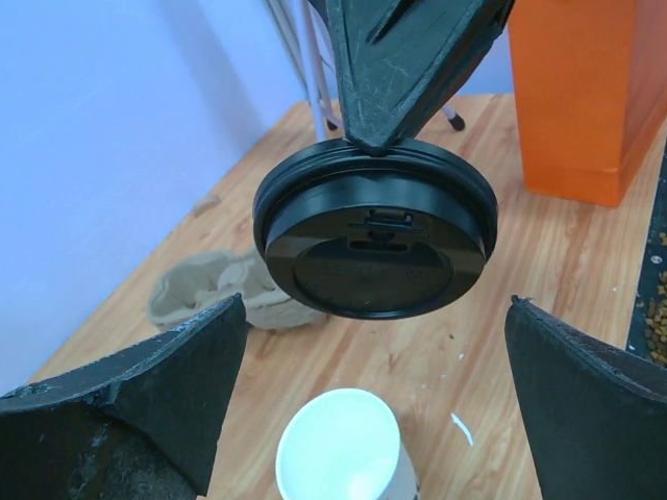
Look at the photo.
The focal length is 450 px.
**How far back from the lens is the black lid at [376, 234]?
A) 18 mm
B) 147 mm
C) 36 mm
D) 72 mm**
B

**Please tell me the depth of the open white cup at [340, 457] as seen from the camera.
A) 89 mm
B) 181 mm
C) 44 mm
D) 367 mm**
D

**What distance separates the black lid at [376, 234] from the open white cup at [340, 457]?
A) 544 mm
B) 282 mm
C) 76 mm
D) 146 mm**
B

